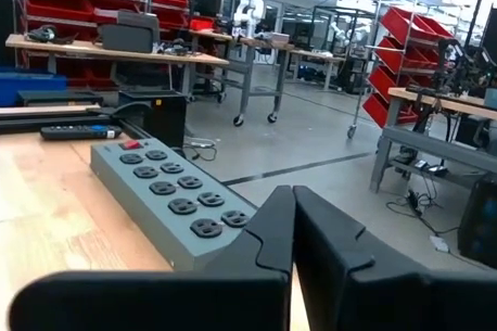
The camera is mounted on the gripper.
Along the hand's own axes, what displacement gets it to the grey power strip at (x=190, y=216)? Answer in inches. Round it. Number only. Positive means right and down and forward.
-3, 6, 9
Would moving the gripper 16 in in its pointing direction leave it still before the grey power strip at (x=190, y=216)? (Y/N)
N
